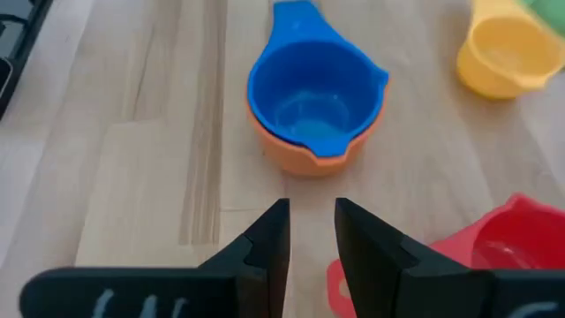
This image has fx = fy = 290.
### Would you need to slide right to line up with the red cup near (494,238)?
Yep.

### How far past the fingertips, in the pointing direction, is the red cup near (494,238), in inches? Roughly is fine. Leave out the unit.
2

### Vertically, in the gripper's view, how far is the red cup near (494,238) from the jaws' center line, in inches? Roughly is fine. Leave out the unit. Count down as positive.
2

